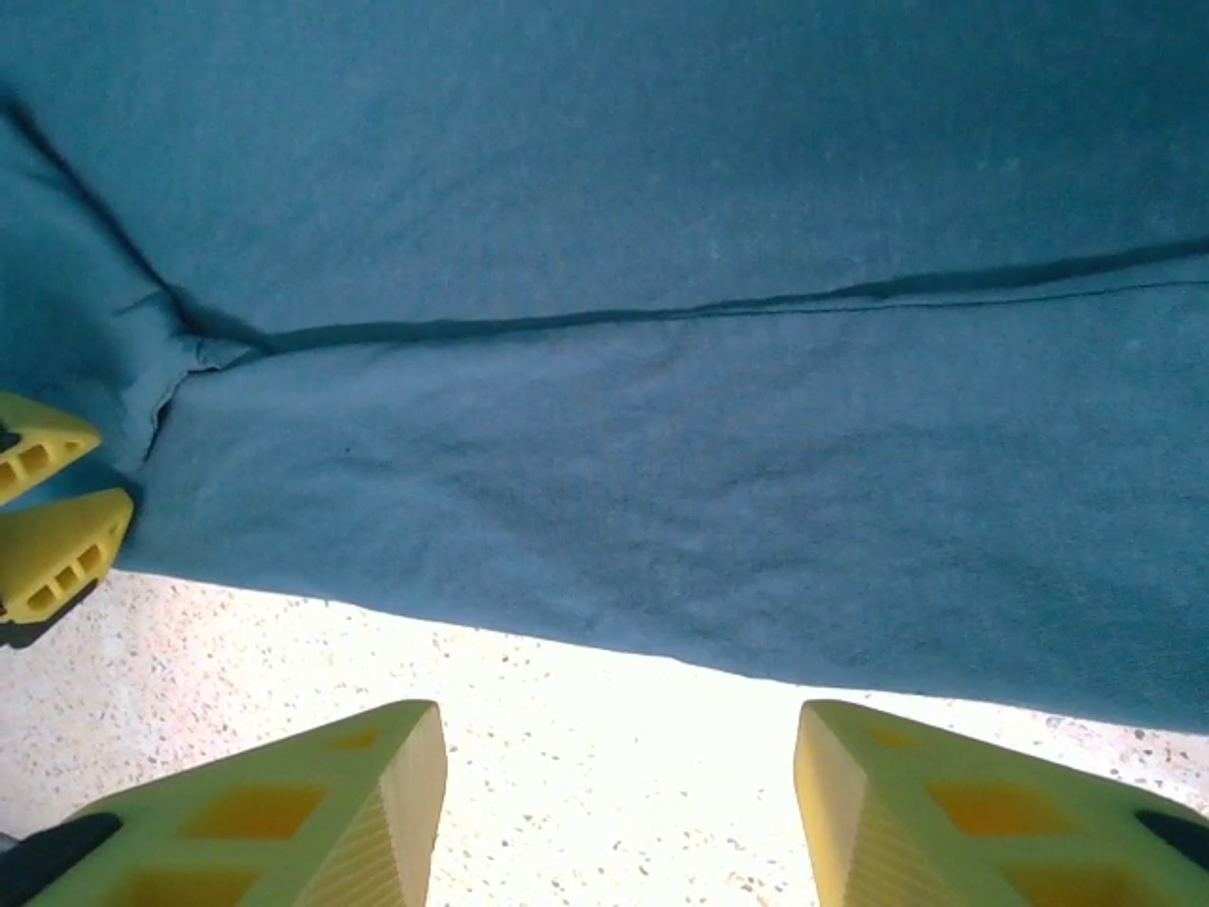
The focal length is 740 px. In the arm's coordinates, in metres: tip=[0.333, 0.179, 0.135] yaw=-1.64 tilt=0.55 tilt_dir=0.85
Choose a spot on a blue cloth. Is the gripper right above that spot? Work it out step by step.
Blue cloth: at (749, 339)
Where the gripper would land: (813, 529)
Offset right in the picture ≈ -0.019 m
Offset up in the picture ≈ 0.052 m
Picture right, in the arm's axes = (cos(yaw), sin(yaw)) = (cos(-1.64), sin(-1.64)) = (-0.069, -0.998)
Picture up, in the arm's axes = (-sin(yaw), cos(yaw)) = (0.998, -0.069)
Move = offset right * picture right + offset up * picture up = -0.019 * (-0.069, -0.998) + 0.052 * (0.998, -0.069) = (0.053, 0.015) m
Goal = tip + move = (0.333, 0.179) + (0.053, 0.015) = (0.386, 0.194) m
Length of the move = sqrt(0.053^2 + 0.015^2) = 0.055 m
Lined up (within 0.02 m)? 0.055 >= 0.02, so no
